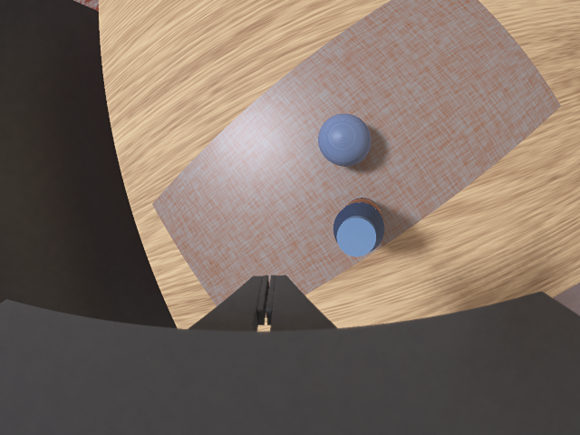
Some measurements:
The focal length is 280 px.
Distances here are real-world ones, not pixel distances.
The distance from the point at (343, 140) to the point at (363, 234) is 10 cm.
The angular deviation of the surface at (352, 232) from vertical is 90 deg.
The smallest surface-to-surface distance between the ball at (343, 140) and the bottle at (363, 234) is 4 cm.
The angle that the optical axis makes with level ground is 72 deg.
